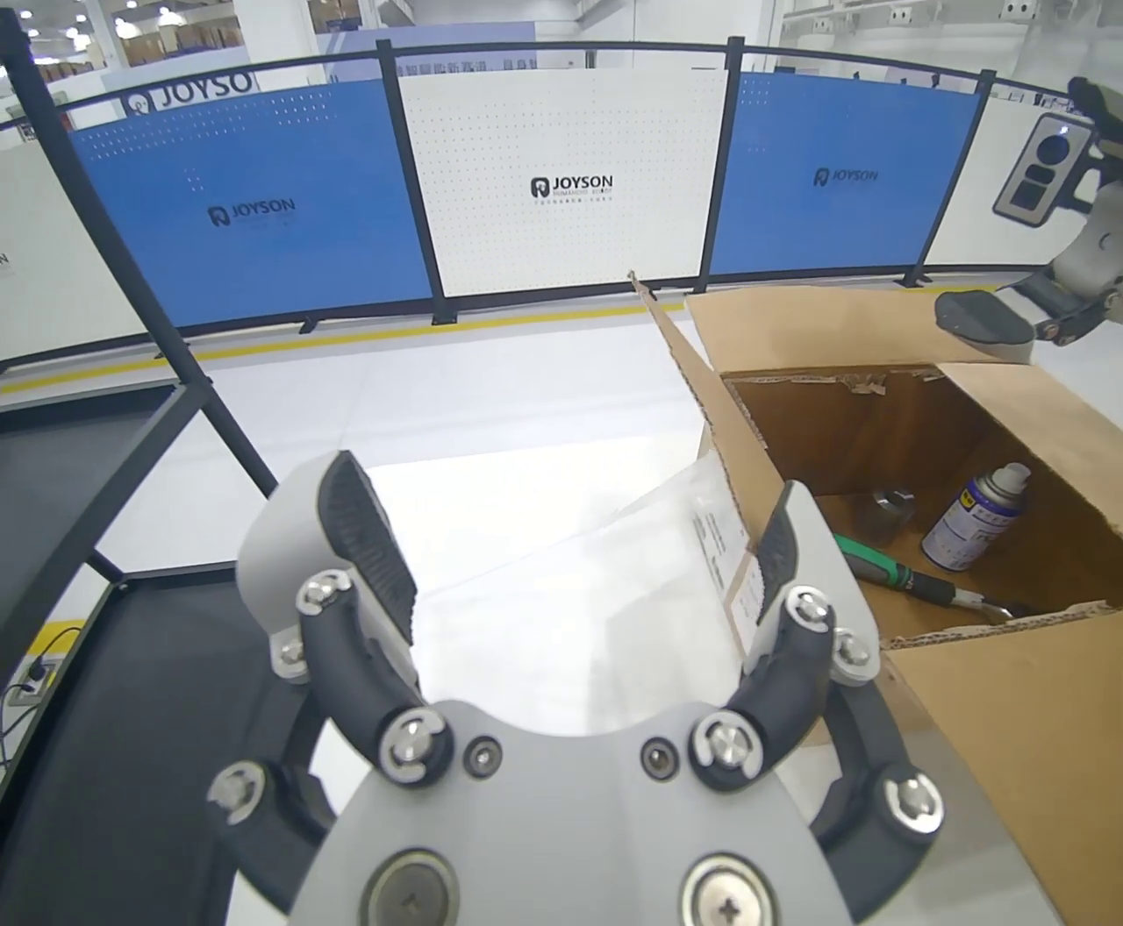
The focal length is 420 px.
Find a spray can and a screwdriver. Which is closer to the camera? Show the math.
Spray can: at (988, 502), depth ≈ 31.9 cm
Screwdriver: at (867, 564), depth ≈ 36.0 cm
Comparison: 31.9 < 36.0
Answer: spray can
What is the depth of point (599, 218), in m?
2.15
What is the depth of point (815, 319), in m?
0.39
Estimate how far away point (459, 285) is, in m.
2.22
